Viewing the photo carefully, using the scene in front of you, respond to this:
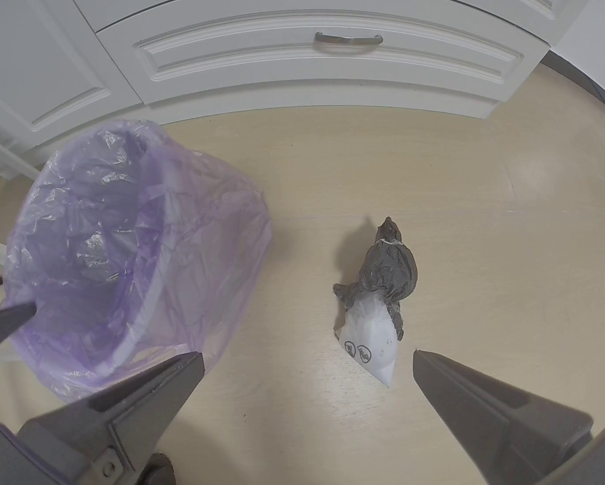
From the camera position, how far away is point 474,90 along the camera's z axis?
358mm

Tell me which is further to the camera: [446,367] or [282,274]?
[282,274]

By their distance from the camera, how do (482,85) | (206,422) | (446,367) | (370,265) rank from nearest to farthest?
(446,367), (370,265), (206,422), (482,85)

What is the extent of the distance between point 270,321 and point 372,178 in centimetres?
31.1

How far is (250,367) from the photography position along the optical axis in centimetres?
33.1

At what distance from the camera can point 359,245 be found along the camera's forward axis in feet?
1.239

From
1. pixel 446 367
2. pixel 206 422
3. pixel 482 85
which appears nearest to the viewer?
pixel 446 367

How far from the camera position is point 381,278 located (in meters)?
0.245

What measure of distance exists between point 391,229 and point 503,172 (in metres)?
0.394

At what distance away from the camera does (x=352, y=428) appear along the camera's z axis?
0.302 m

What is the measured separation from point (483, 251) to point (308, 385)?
40.0cm

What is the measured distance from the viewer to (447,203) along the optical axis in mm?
395

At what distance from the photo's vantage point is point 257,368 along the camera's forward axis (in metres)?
0.331

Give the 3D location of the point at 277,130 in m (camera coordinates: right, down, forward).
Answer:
(-0.051, -0.228, 0.436)

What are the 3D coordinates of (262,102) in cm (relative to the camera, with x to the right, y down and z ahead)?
(-8.4, -29.2, 43.1)

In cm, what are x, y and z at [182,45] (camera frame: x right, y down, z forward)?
(-19.4, -31.7, 26.9)

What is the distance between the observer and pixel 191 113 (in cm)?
43.3

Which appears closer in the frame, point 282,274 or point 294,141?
point 282,274

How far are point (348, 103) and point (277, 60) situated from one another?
0.183 metres

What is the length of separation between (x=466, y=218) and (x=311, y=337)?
1.199 ft

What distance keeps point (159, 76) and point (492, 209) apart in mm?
705

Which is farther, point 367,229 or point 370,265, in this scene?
point 367,229

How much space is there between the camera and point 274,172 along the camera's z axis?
41.3 cm
